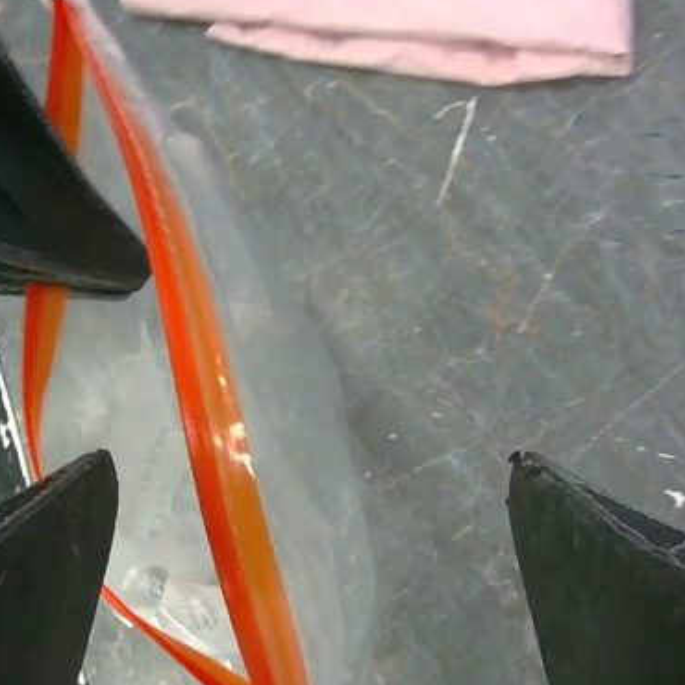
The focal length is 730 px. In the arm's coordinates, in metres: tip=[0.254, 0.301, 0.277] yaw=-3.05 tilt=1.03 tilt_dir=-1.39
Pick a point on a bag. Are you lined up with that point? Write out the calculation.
Bag: pixel (241, 558)
Going straight down, the gripper lands at: (381, 471)
Offset right in the image: about -0.016 m
Offset up in the image: about -0.021 m
Image right, in the arm's axes = (cos(yaw), sin(yaw)) = (cos(-3.05), sin(-3.05)) = (-0.996, -0.091)
Image up, in the arm's axes = (-sin(yaw), cos(yaw)) = (0.091, -0.996)
Move = offset right * image right + offset up * image up = -0.016 * (-0.996, -0.091) + (-0.021) * (0.091, -0.996) = (0.014, 0.022) m
Target = tip + move = (0.254, 0.301) + (0.014, 0.022) = (0.268, 0.323) m
Length of the move = sqrt(0.014^2 + 0.022^2) = 0.026 m
Lined up (within 0.02 m)? 0.026 >= 0.02, so no
